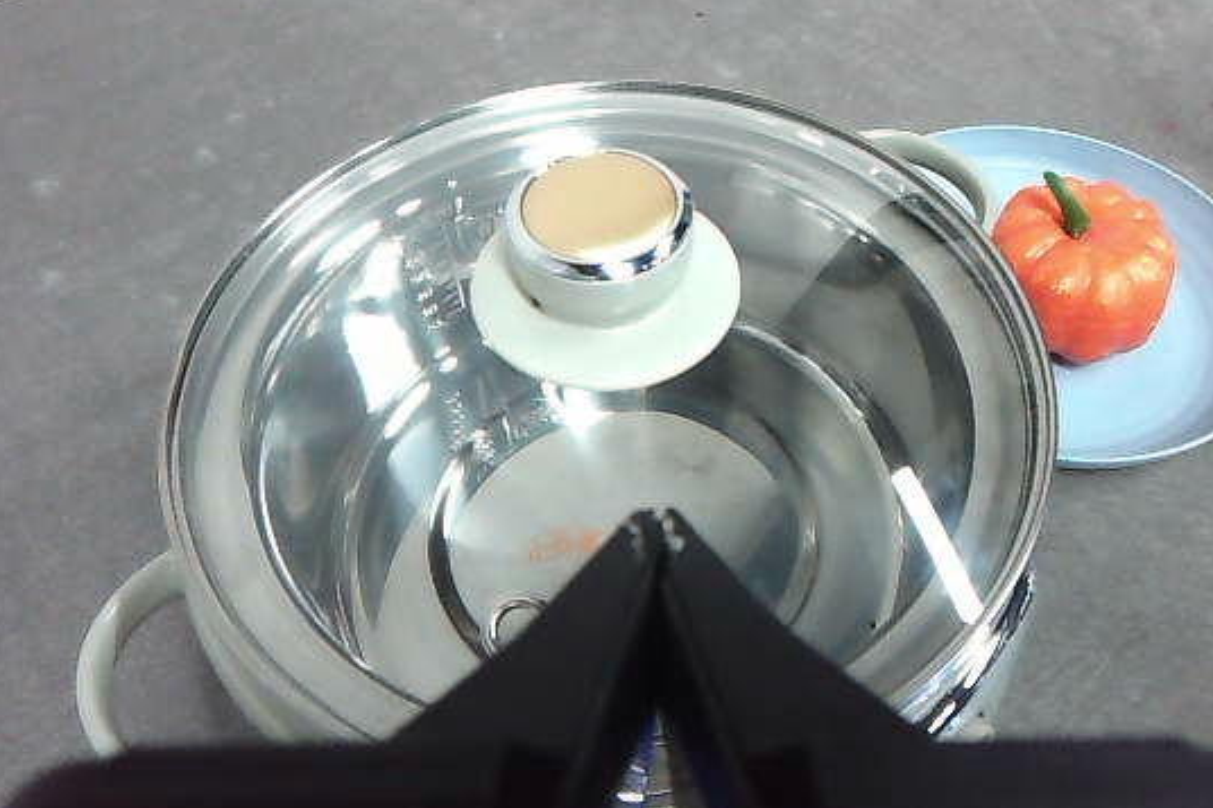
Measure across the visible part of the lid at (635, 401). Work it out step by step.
True size ≈ 24.3 cm
Opposite edges: (169, 427), (1048, 378)
Size in pixels = √((1048 − 169)² + (427 − 378)²) = 880 px
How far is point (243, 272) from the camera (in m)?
0.32
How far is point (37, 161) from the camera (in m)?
0.55
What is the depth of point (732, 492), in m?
0.38
